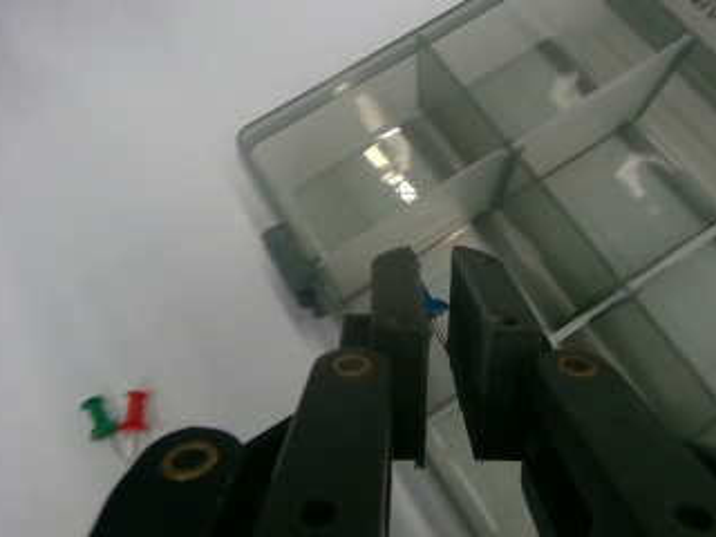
Between the green pin at (97, 415) and the red pin at (135, 410), the distance is 1.3 cm.
The distance separating point (5, 83) and point (222, 271) is roughly 13.4 cm.
Measured from the camera, the closer of point (5, 83) and the red pin at (135, 410) is the red pin at (135, 410).
